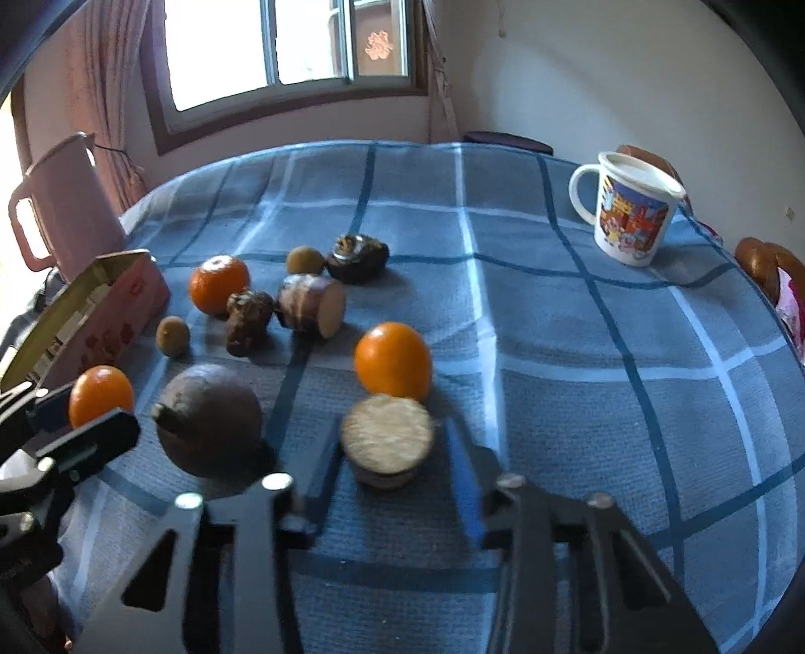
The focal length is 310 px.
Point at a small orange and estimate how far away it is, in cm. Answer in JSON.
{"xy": [392, 357], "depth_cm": 13.3}
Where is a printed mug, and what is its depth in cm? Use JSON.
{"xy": [638, 198], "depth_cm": 18.2}
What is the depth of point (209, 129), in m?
0.84
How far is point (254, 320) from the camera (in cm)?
15.4
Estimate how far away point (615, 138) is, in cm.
135.6
